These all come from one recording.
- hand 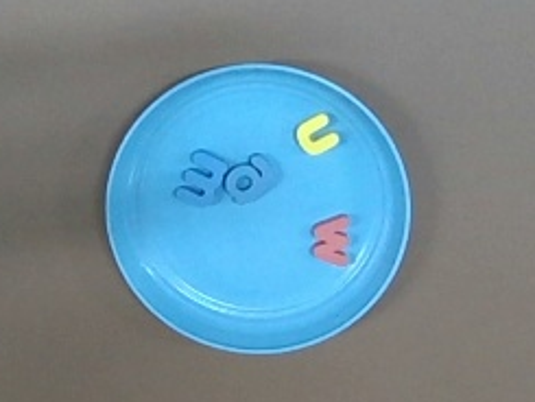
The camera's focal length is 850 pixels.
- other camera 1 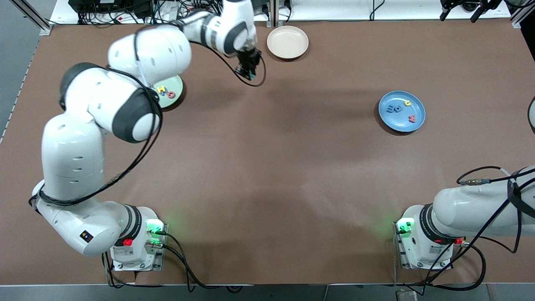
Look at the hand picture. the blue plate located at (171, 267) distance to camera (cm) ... 58.1
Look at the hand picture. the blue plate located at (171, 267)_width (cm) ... 20.0
